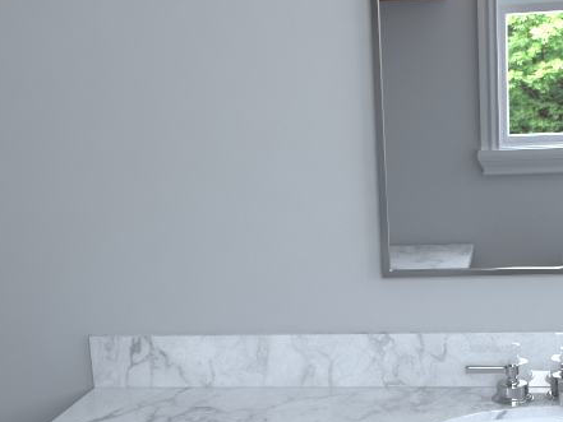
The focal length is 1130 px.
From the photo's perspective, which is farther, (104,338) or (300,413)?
(104,338)

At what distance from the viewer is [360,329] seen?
2.23 metres

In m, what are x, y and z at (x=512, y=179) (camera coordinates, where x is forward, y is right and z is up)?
(2.10, 0.43, 0.06)

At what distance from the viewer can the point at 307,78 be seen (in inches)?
85.9

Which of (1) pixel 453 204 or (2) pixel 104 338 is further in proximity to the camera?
(2) pixel 104 338

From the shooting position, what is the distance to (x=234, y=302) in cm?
228

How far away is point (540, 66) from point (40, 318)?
1.13 meters

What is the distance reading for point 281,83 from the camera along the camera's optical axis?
7.20 ft

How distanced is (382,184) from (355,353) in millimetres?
343

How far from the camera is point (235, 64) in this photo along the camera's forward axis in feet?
7.24

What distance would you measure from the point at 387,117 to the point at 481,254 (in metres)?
0.31

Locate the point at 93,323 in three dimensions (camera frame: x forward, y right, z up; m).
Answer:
(2.35, -0.39, -0.23)

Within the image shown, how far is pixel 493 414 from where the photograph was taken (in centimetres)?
203

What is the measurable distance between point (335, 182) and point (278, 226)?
0.14m

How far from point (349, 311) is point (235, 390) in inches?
11.1

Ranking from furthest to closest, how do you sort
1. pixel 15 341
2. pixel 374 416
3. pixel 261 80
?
pixel 15 341 > pixel 261 80 > pixel 374 416

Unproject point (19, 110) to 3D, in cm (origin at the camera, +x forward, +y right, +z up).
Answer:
(232, -52, 20)

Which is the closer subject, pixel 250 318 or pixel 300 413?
pixel 300 413

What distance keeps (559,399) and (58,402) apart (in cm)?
107

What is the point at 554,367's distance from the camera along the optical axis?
214 centimetres

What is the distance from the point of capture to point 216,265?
2275 mm

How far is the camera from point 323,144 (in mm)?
2194

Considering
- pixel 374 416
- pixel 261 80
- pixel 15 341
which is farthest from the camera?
pixel 15 341
